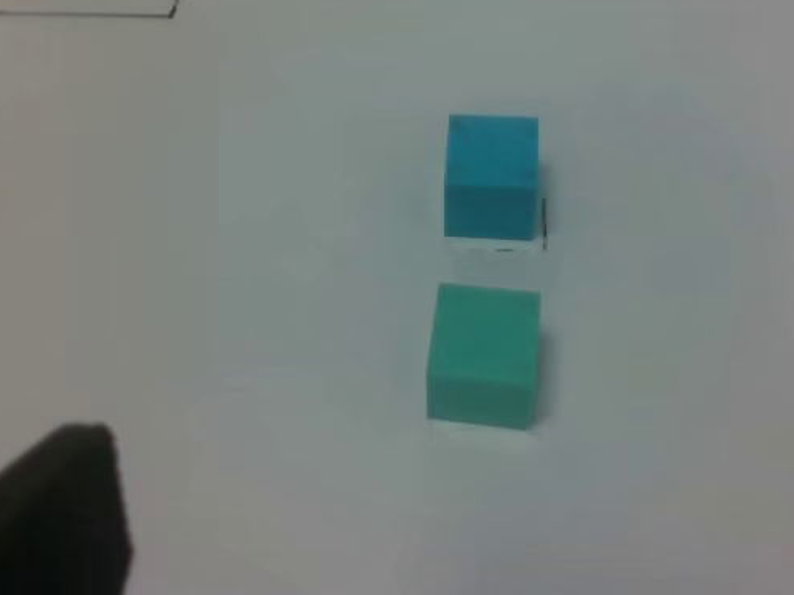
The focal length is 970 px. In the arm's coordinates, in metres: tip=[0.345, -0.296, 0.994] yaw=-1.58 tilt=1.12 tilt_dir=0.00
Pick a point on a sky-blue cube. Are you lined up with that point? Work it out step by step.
Sky-blue cube: pixel (492, 170)
Spot straight below the gripper: below the picture
Offset right in the picture ≈ 0.032 m
Offset up in the picture ≈ 0.231 m
Picture right, in the arm's axes = (cos(yaw), sin(yaw)) = (cos(-1.58), sin(-1.58)) = (-0.009, -1.000)
Picture up, in the arm's axes = (-sin(yaw), cos(yaw)) = (1.000, -0.009)
Move = offset right × picture right + offset up × picture up = 0.032 × (-0.009, -1.000) + 0.231 × (1.000, -0.009) = (0.231, -0.034) m
Target = tip + move = (0.345, -0.296) + (0.231, -0.034) = (0.576, -0.330) m
Distance to move = √(0.231² + (-0.034)²) = 0.233 m
Lined up (within 0.02 m)? 0.233 ≥ 0.02, so no
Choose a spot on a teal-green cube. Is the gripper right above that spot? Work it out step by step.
Teal-green cube: pixel (484, 339)
Spot straight below the gripper: below the picture
Offset right in the picture ≈ 0.025 m
Offset up in the picture ≈ 0.150 m
Picture right, in the arm's axes = (cos(yaw), sin(yaw)) = (cos(-1.58), sin(-1.58)) = (-0.009, -1.000)
Picture up, in the arm's axes = (-sin(yaw), cos(yaw)) = (1.000, -0.009)
Move = offset right × picture right + offset up × picture up = 0.025 × (-0.009, -1.000) + 0.150 × (1.000, -0.009) = (0.150, -0.026) m
Target = tip + move = (0.345, -0.296) + (0.150, -0.026) = (0.495, -0.322) m
Distance to move = √(0.150² + (-0.026)²) = 0.152 m
Lined up (within 0.02 m)? 0.152 ≥ 0.02, so no
